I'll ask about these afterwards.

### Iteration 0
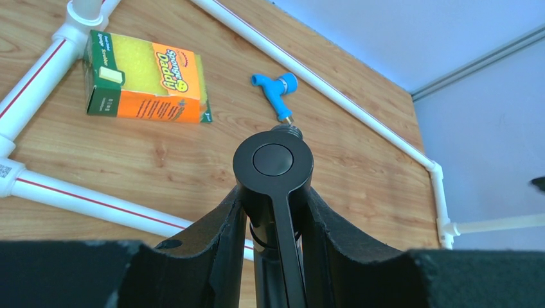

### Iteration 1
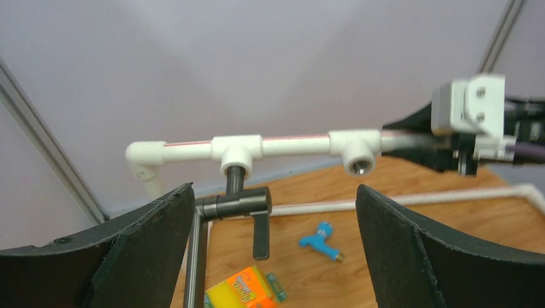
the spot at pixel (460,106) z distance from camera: 21 cm
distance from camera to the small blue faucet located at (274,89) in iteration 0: 51 cm
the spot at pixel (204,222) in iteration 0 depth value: 9 cm
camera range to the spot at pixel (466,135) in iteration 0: 85 cm
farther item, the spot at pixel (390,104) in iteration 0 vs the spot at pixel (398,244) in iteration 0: the spot at pixel (390,104) in iteration 0
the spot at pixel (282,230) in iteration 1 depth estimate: 71 cm
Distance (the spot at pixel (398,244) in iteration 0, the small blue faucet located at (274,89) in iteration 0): 44 cm
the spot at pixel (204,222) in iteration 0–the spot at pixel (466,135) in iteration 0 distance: 97 cm
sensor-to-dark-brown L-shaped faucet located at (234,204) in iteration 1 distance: 27 cm
